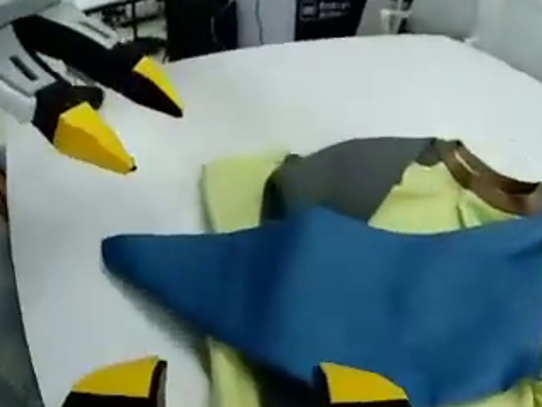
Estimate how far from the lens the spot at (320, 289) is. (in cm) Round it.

Depth: 19 cm.

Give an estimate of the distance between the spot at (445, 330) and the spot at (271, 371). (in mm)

Approximately 116 mm.

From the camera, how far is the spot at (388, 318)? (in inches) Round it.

8 in.

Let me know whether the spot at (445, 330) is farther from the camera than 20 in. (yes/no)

no

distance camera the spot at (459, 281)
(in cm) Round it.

Roughly 23 cm.

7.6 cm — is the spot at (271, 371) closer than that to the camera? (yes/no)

no

